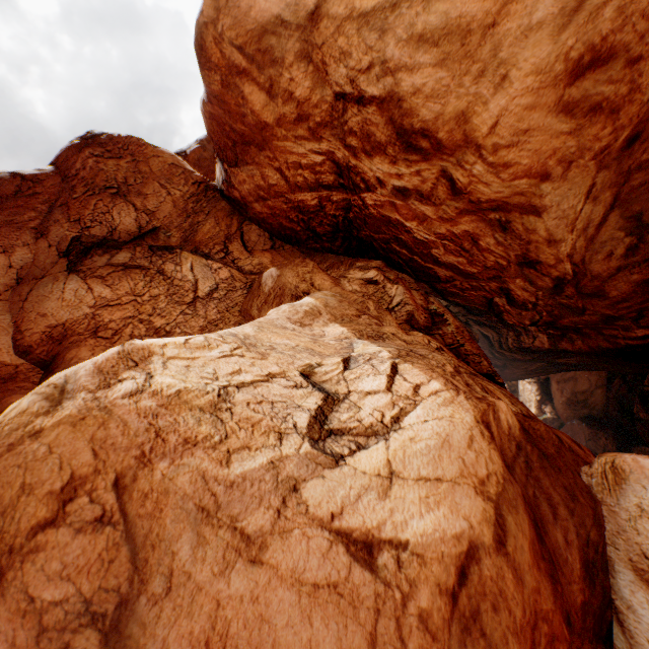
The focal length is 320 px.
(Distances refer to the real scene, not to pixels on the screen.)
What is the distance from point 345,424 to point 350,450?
509 mm

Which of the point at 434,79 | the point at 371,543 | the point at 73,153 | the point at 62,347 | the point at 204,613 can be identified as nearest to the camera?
the point at 204,613

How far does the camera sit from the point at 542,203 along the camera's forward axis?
10.6 metres

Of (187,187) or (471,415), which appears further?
(187,187)

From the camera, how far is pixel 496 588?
4391 mm

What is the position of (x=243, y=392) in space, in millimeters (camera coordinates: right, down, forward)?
(-1458, 1238, 5867)

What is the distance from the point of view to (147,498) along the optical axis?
437 centimetres

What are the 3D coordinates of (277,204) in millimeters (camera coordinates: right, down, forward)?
(-2532, -6452, 17422)

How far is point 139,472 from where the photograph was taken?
4.50m

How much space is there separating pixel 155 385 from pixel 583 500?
25.1ft

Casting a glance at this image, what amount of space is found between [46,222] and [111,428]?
1883cm

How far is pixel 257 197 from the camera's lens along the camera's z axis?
17484 mm

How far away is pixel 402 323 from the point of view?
45.5 ft

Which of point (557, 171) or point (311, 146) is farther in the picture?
point (311, 146)

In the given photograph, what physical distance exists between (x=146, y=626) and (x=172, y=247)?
16.1m

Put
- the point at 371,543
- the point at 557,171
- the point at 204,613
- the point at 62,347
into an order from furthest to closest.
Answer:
the point at 62,347
the point at 557,171
the point at 371,543
the point at 204,613

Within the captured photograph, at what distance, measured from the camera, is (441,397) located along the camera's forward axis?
611cm

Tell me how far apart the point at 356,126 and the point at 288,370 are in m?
9.68

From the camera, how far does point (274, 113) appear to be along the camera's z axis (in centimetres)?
1266

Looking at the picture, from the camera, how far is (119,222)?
17.8 metres

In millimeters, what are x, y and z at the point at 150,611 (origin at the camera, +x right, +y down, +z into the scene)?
(-2095, 3462, 3908)

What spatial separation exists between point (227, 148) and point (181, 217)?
522cm

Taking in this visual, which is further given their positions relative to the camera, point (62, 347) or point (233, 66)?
point (62, 347)
